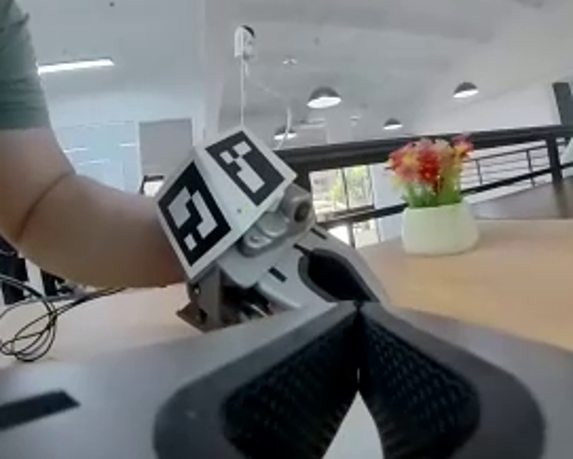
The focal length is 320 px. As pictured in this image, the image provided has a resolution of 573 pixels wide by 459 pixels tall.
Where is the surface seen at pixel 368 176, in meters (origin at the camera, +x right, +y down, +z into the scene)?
(2.407, -1.518, 9.092)

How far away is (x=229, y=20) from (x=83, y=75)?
427.3cm

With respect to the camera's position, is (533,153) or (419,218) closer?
(419,218)

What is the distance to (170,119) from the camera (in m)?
5.156

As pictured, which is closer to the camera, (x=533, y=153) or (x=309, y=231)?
(x=309, y=231)

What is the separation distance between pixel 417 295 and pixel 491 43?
7.449m

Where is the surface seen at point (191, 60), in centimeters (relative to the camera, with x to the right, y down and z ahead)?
(-176.2, -279.9, 503.1)

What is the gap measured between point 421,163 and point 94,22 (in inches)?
209.01

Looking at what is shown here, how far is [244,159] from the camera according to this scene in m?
0.228

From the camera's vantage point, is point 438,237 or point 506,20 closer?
point 438,237

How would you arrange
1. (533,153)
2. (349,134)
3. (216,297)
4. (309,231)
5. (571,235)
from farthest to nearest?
(349,134)
(533,153)
(571,235)
(309,231)
(216,297)

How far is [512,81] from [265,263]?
7.258m

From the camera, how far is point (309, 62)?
18.100ft

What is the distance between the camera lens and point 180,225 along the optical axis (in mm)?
228

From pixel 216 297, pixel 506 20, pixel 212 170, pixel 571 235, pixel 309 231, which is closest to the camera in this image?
pixel 212 170

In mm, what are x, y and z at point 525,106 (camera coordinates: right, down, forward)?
(4948, -2385, 5063)

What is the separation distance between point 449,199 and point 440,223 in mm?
39

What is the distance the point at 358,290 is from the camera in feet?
0.808

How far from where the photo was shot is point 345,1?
3753mm

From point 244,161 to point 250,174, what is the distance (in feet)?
0.036

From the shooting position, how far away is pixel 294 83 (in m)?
6.509

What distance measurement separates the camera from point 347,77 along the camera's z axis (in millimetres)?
6484

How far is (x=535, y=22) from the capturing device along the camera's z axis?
3980mm
